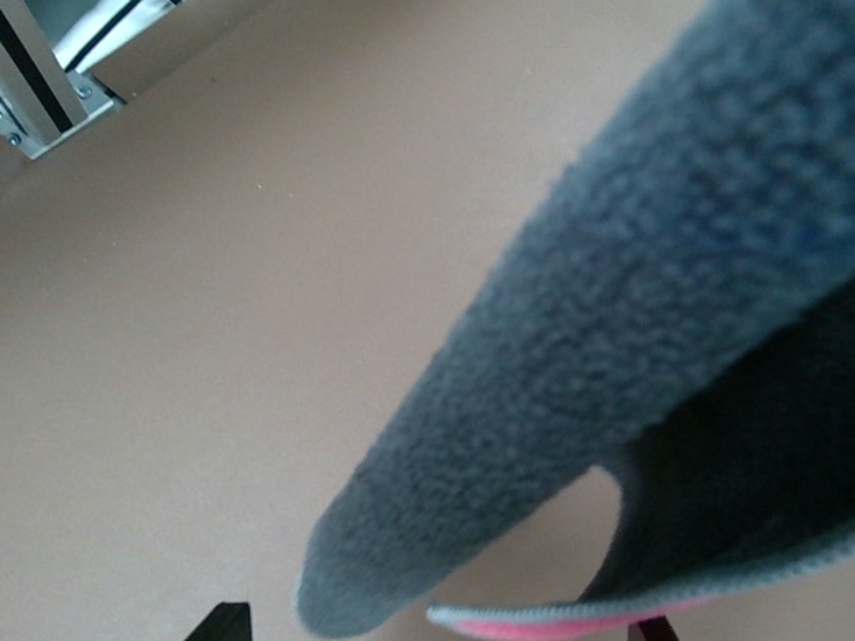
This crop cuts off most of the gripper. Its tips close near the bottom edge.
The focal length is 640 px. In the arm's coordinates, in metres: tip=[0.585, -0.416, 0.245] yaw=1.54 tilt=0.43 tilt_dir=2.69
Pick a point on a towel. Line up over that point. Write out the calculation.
Towel: pixel (744, 313)
Where the gripper would land: (395, 593)
Error right in the picture ≈ 0.033 m
Error up in the picture ≈ 0.047 m
Picture right, in the arm's axes = (cos(yaw), sin(yaw)) = (cos(1.54), sin(1.54)) = (0.031, 1.000)
Picture up, in the arm's axes = (-sin(yaw), cos(yaw)) = (-1.000, 0.031)
Move = error right × picture right + error up × picture up = 0.033 × (0.031, 1.000) + 0.047 × (-1.000, 0.031) = (-0.046, 0.034) m
New position = tip + move = (0.585, -0.416) + (-0.046, 0.034) = (0.539, -0.382) m
Distance to move = √((-0.046)² + 0.034²) = 0.057 m
Already lined up (within 0.02 m)? 0.057 ≥ 0.02, so no
